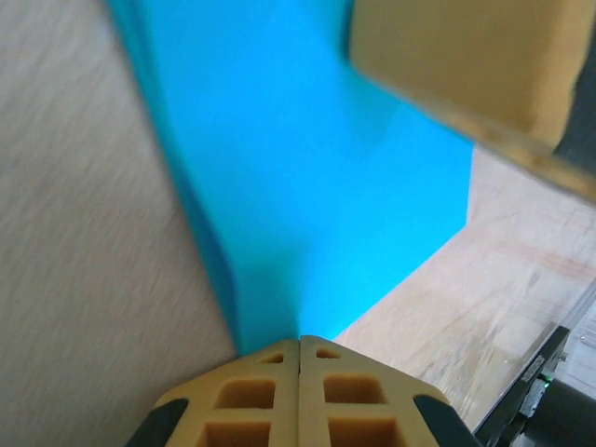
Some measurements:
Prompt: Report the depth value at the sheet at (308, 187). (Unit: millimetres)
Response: ~79mm.

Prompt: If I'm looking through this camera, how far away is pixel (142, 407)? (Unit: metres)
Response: ~0.069m.

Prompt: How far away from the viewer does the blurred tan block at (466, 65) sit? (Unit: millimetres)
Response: ~53mm.

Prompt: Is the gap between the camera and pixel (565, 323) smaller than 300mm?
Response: No.

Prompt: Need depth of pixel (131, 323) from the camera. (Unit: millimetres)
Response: ~62mm.

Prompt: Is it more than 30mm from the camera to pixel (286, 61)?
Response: Yes.

